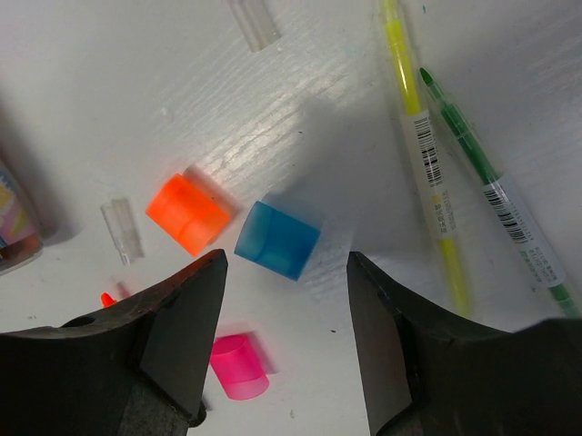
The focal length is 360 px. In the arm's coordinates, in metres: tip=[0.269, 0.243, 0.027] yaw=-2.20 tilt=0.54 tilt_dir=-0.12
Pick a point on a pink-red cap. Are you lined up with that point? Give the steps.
Pink-red cap: at (235, 362)
Spot straight below the gripper: (288, 256)
Gap right in the picture: about -0.029 m
Gap up in the picture: about -0.067 m
Picture right, in the arm's axes = (cos(yaw), sin(yaw)) = (cos(-2.20), sin(-2.20)) = (-0.589, -0.808)
Picture up, in the arm's axes = (-sin(yaw), cos(yaw)) = (0.808, -0.589)
Move = gap right * picture right + gap up * picture up = -0.029 * (-0.589, -0.808) + (-0.067) * (0.808, -0.589) = (-0.037, 0.063) m
Goal = tip + move = (0.269, 0.243) + (-0.037, 0.063) = (0.232, 0.306) m
Length of the move = sqrt((-0.037)^2 + 0.063^2) = 0.073 m
Lined up (within 0.02 m)? 0.073 >= 0.02, so no
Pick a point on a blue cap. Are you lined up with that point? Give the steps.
Blue cap: at (275, 241)
Spot straight below the gripper: (288, 256)
Gap right in the picture: about -0.006 m
Gap up in the picture: about 0.007 m
Picture right, in the arm's axes = (cos(yaw), sin(yaw)) = (cos(-2.20), sin(-2.20)) = (-0.589, -0.808)
Picture up, in the arm's axes = (-sin(yaw), cos(yaw)) = (0.808, -0.589)
Move = gap right * picture right + gap up * picture up = -0.006 * (-0.589, -0.808) + 0.007 * (0.808, -0.589) = (0.009, 0.001) m
Goal = tip + move = (0.269, 0.243) + (0.009, 0.001) = (0.278, 0.244) m
Length of the move = sqrt(0.009^2 + 0.001^2) = 0.009 m
Lined up (within 0.02 m)? 0.009 < 0.02, so yes
